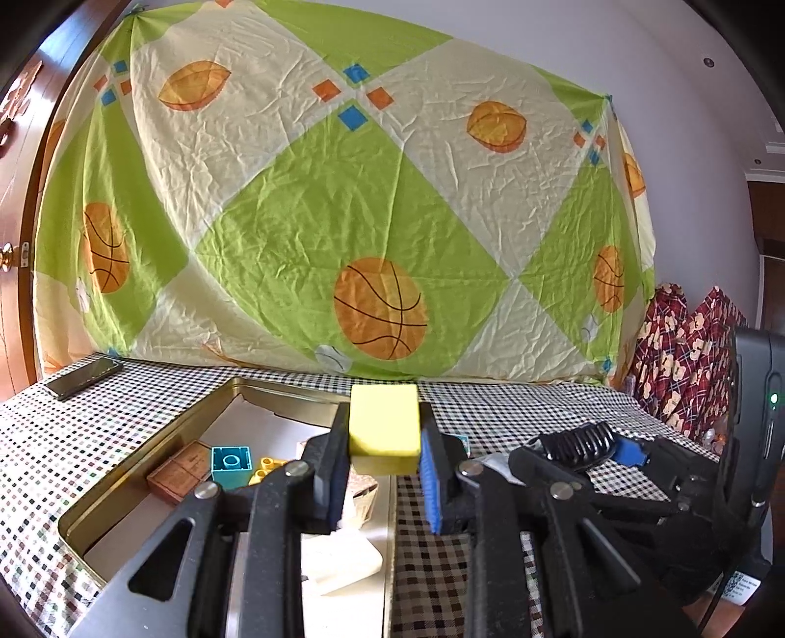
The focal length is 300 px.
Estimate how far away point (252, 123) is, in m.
0.351
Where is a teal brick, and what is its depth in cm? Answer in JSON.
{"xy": [230, 464], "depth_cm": 18.7}
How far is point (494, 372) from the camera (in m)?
0.548
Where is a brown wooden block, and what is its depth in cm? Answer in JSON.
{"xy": [179, 469], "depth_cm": 18.6}
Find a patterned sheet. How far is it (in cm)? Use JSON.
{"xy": [343, 196], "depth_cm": 41.3}
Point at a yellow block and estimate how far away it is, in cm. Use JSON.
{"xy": [384, 424], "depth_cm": 10.2}
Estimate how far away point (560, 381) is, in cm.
57.9
